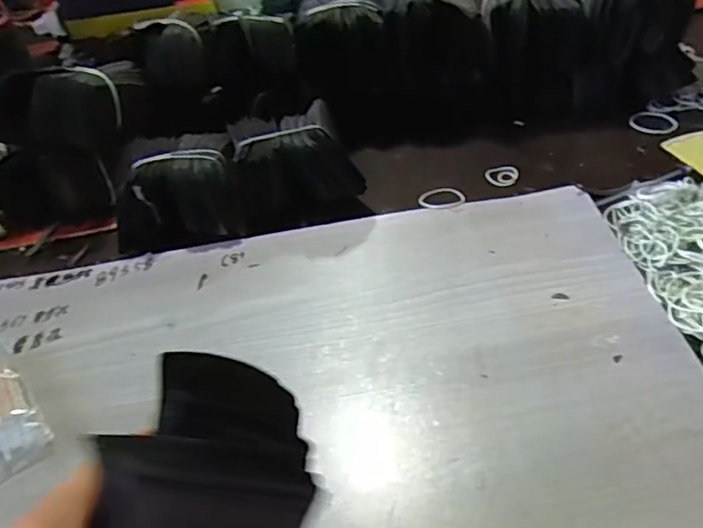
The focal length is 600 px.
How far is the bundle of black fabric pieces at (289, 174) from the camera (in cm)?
68.9
